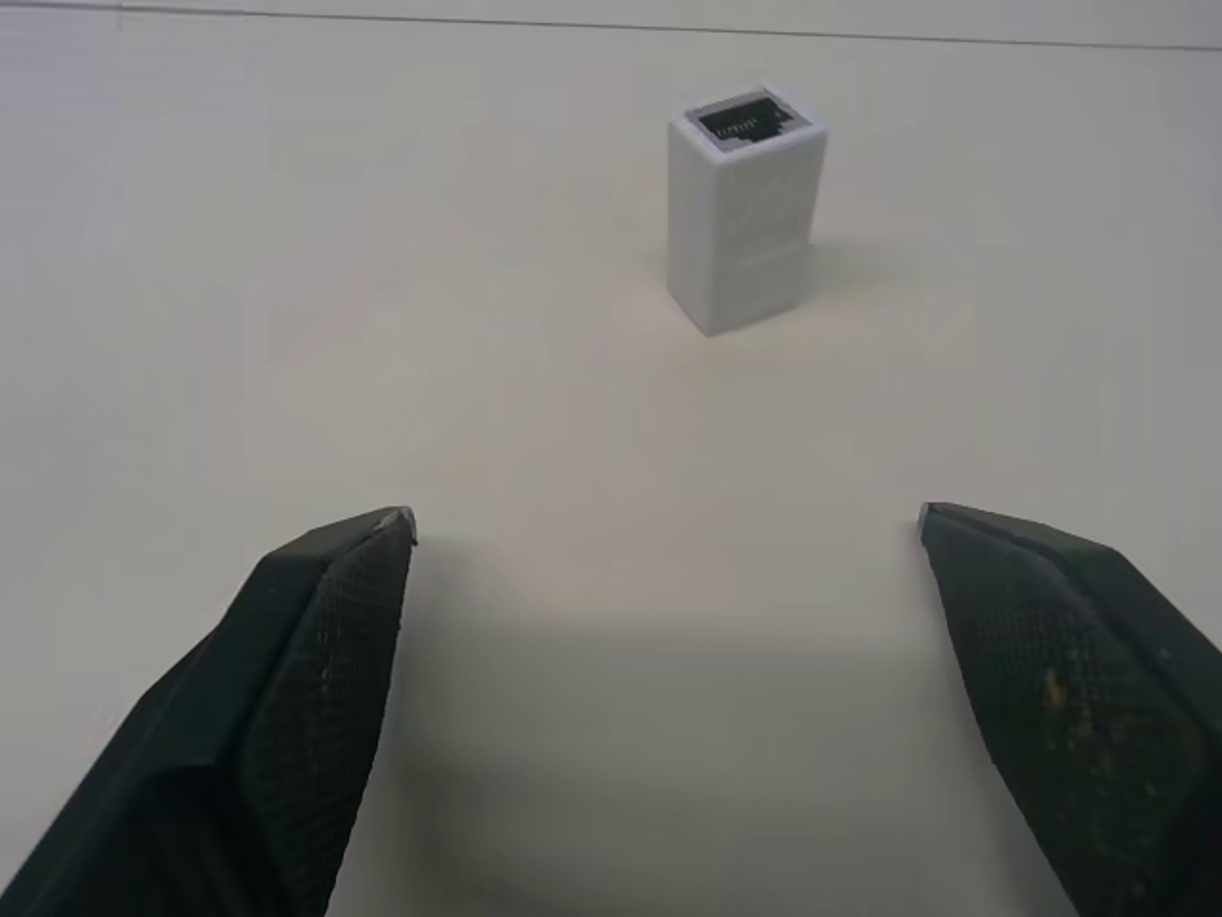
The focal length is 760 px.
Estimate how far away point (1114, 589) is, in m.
0.067
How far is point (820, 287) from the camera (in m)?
0.140
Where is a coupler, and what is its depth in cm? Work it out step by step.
Location: (745, 213)
Edge pixels: (744, 326), (749, 91)
Span in the image = √((749 - 744)² + (326 - 91)²) = 235 px
Physical span ≈ 3.8 cm
Distance = focal length × physical span / span in the image = 760 × 3.8 / 235 = 12.3 cm
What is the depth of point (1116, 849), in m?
0.062
